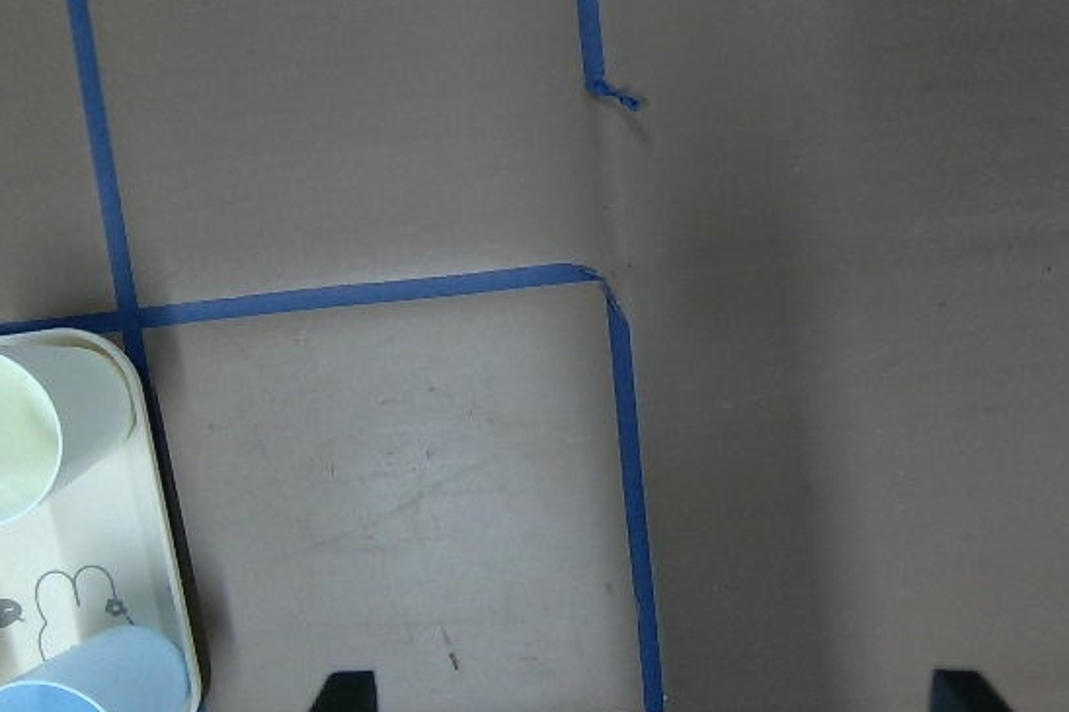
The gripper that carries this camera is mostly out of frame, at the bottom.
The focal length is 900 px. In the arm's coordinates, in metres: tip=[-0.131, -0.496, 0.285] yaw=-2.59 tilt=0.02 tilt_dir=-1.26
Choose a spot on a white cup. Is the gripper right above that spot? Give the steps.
White cup: pixel (26, 418)
Spot straight below the gripper: (618, 423)
Offset right in the picture ≈ -0.300 m
Offset up in the picture ≈ 0.011 m
Picture right, in the arm's axes = (cos(yaw), sin(yaw)) = (cos(-2.59), sin(-2.59)) = (-0.852, -0.524)
Picture up, in the arm's axes = (-sin(yaw), cos(yaw)) = (0.524, -0.852)
Move = offset right × picture right + offset up × picture up = -0.300 × (-0.852, -0.524) + 0.011 × (0.524, -0.852) = (0.261, 0.148) m
New position = tip + move = (-0.131, -0.496) + (0.261, 0.148) = (0.130, -0.348) m
Length of the move = √(0.261² + 0.148²) = 0.300 m
Lined up (within 0.02 m)? 0.300 ≥ 0.02, so no
